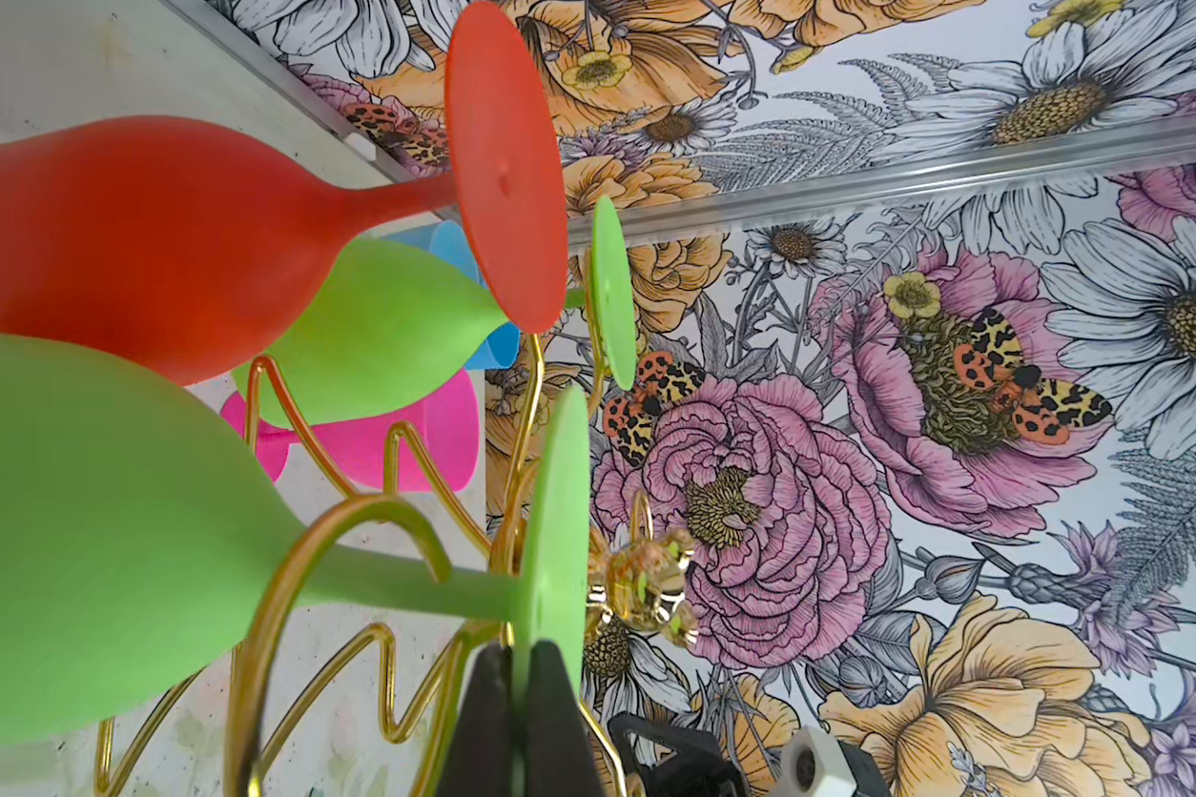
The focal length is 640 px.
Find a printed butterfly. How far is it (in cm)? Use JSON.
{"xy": [667, 381], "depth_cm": 89.0}
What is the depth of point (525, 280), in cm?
16.2
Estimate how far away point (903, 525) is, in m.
0.759
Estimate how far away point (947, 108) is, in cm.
69.0
